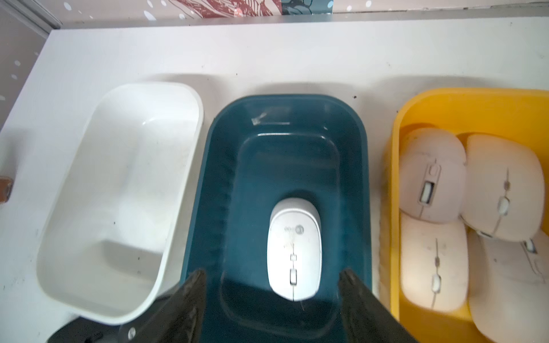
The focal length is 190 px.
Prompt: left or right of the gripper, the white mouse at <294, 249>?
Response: right

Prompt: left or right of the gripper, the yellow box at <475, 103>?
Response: right

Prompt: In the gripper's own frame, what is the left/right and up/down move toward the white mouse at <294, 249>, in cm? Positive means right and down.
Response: (2.1, 7.2)

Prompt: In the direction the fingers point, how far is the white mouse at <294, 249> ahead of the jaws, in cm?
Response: 8.3

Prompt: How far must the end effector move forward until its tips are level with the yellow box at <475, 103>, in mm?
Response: 130

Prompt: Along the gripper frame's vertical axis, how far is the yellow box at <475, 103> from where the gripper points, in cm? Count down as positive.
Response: -5.8

